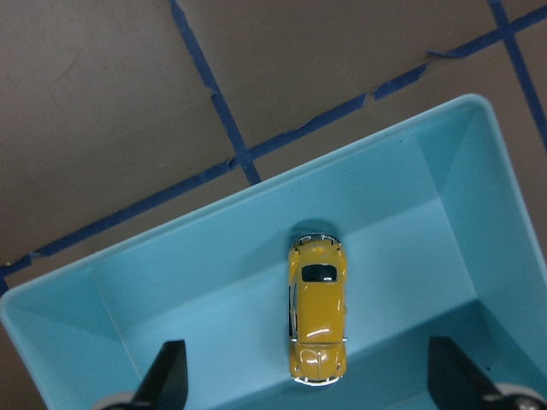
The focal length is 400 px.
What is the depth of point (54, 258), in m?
0.342
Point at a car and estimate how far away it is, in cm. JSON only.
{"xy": [318, 275], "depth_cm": 30.6}
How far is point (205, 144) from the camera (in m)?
0.333
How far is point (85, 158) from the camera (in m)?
0.336
